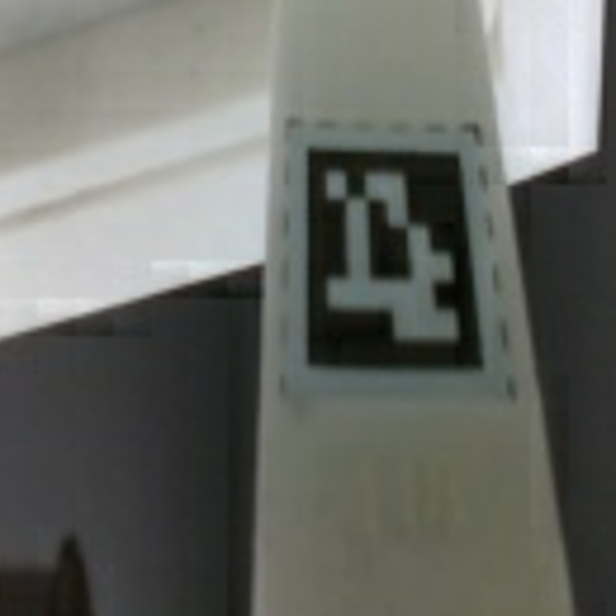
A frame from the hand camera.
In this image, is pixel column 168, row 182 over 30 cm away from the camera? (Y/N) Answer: N
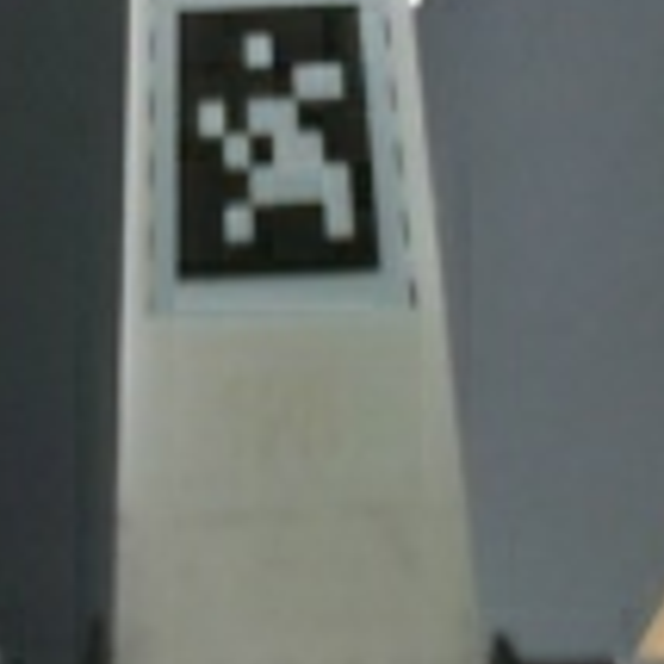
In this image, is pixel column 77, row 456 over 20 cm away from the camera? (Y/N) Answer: Y
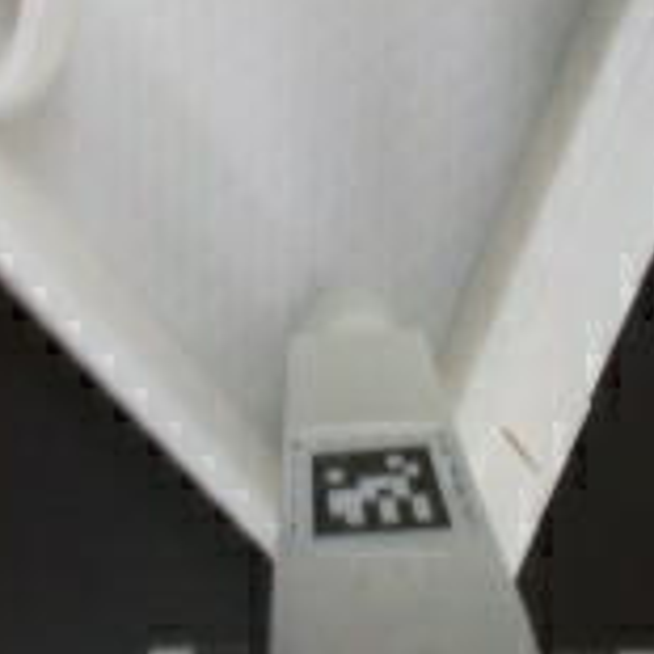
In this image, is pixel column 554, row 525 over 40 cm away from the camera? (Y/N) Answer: N
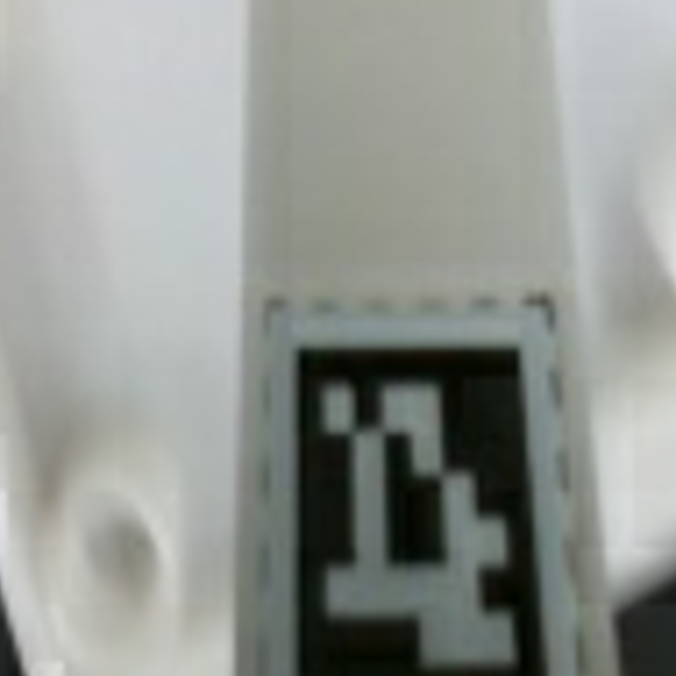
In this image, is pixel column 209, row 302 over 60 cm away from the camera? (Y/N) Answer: N
